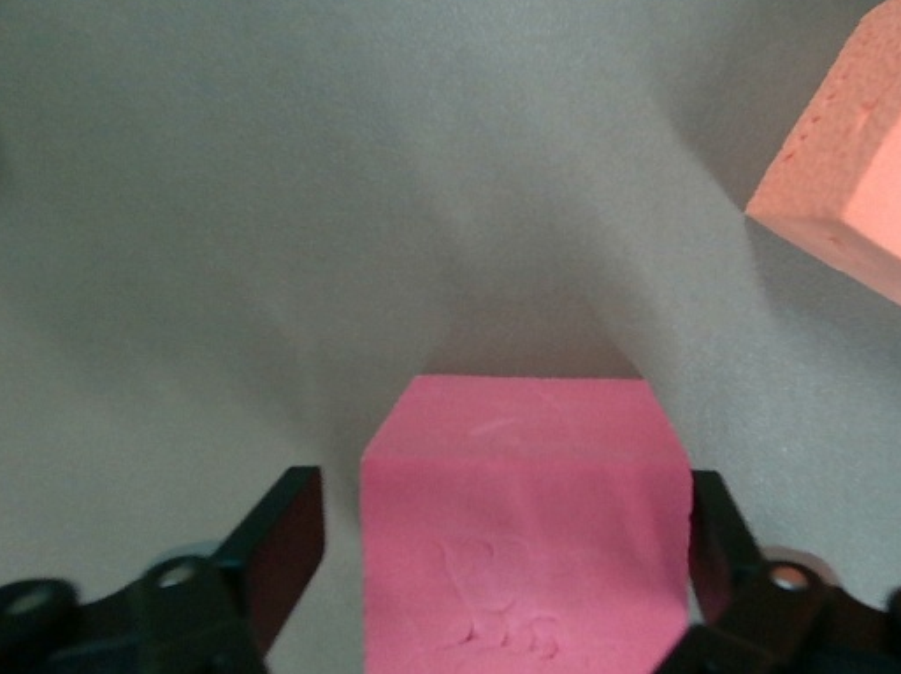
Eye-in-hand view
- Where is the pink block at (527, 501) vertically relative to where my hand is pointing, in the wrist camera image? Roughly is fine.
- Up: 2 cm
